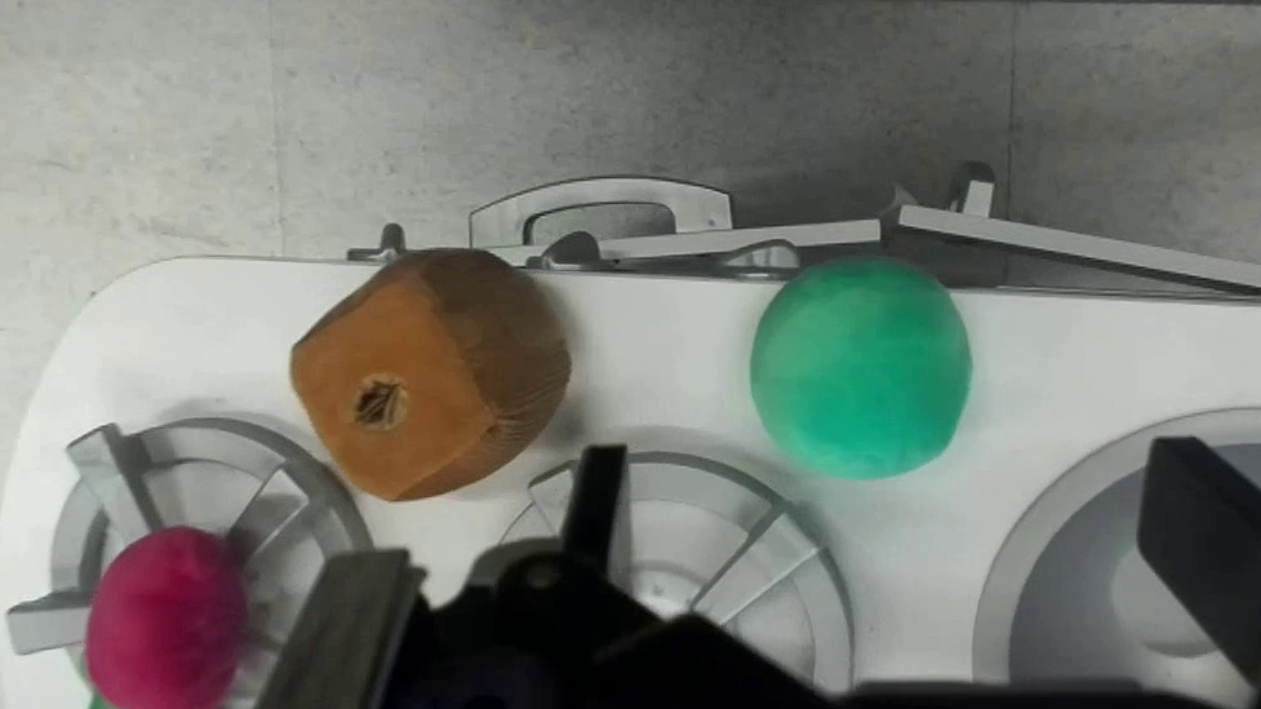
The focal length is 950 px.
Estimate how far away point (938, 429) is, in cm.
27.8
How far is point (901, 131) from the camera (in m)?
0.725
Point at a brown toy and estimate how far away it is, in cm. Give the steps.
Location: (431, 366)
Edges: (326, 445), (544, 299)
Apparent size = sqrt((544 - 326)^2 + (445 - 299)^2) = 262 px
Physical size ≈ 8.2 cm
Distance from the camera = focal length * physical size / apparent size = 950 * 8.2 / 262 = 29.7 cm
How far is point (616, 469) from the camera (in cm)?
14.4
